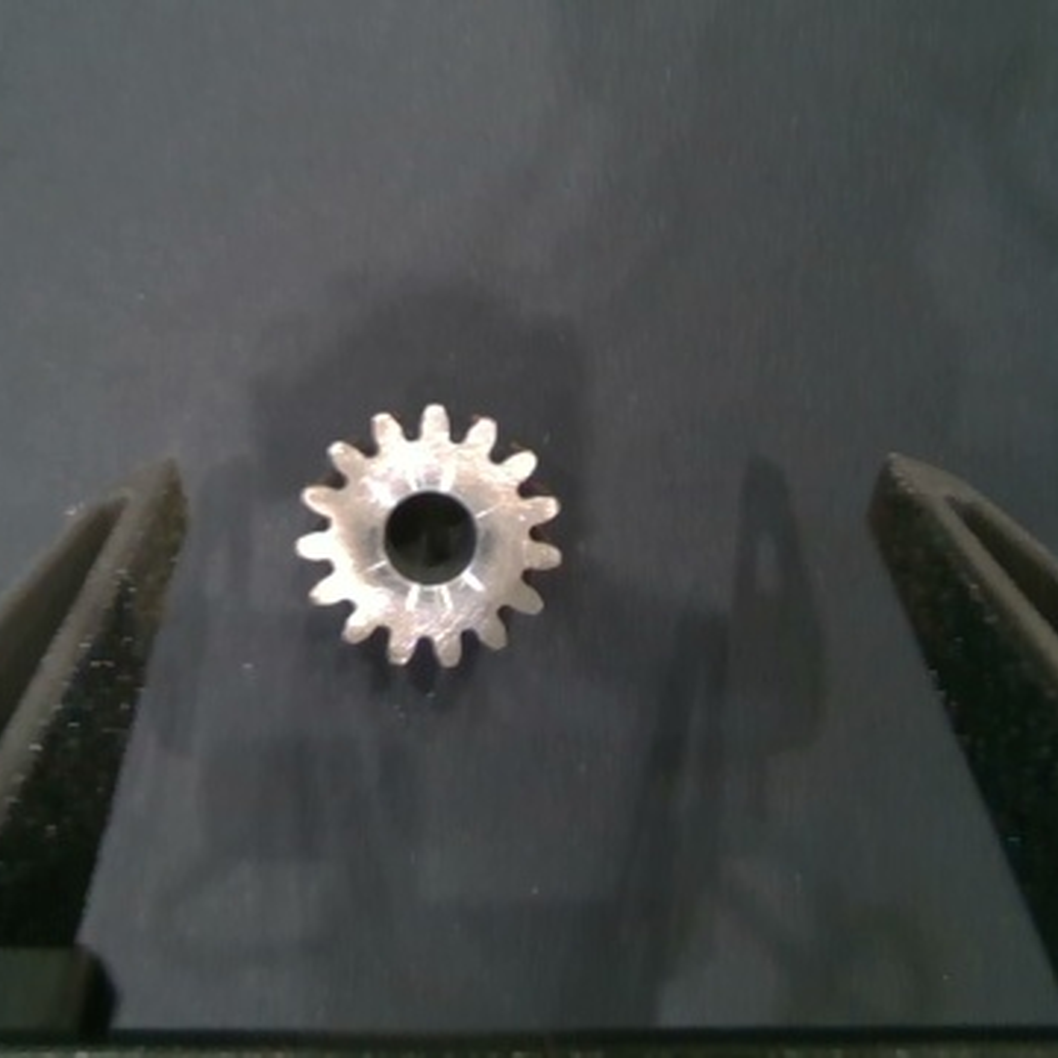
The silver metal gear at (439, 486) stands 0.7in high.
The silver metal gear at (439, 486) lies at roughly 6.4in from the camera.
